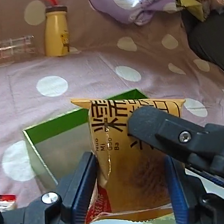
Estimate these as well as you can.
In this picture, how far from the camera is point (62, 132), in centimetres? Estimated at 30.8 centimetres.
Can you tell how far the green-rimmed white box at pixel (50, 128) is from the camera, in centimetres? Maybe 28.7 centimetres.
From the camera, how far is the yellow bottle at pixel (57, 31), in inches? It's roughly 21.2 inches from the lens.
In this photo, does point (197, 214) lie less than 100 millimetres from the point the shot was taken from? yep
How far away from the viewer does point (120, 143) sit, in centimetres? 11.2 centimetres.
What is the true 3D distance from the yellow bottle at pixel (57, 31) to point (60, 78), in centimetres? I'd say 16.0 centimetres.
